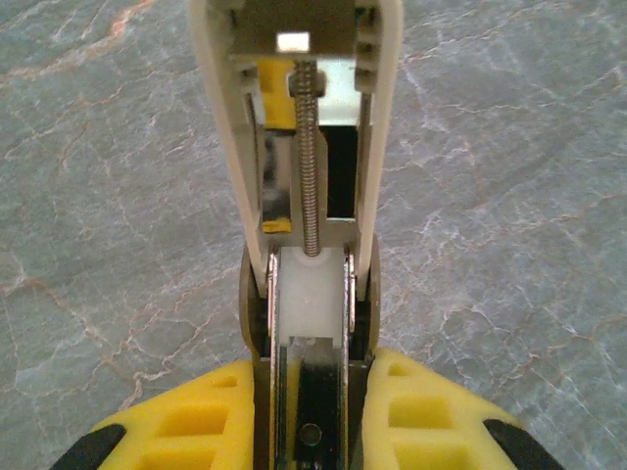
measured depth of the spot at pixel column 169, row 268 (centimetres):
17
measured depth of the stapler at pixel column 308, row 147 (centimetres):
6
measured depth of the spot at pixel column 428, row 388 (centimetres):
7
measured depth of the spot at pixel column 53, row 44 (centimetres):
20
